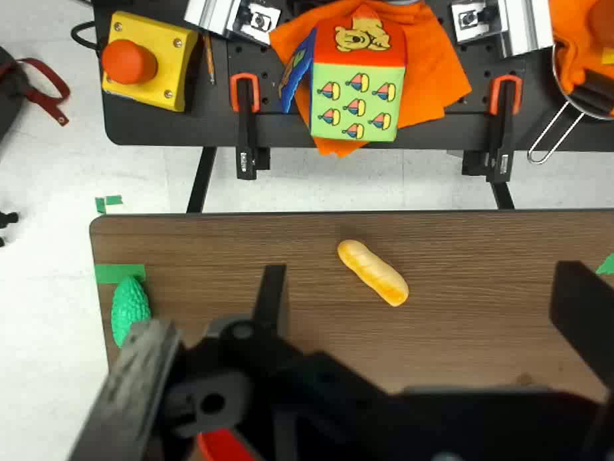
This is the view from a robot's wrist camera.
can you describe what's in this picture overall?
it's a top-down view of a brown wood-look table with a few toy-like items on it, partly blocked by a blurry dark gripper. behind it is a black surface holding a colorful cube, orange fabric, a yellow box with a red-orange button and some clamps. the floor around them is pale and speckled.

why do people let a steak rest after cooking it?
resting helps the meat hold on to its juices when you cut it.

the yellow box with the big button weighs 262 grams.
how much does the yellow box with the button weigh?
the yellow box weighs 262 grams.

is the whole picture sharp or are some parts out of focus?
the close-up gripper parts are blurry

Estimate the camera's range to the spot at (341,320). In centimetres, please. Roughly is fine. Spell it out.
Fifty-nine centimetres

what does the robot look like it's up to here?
probably picking up toys from a table

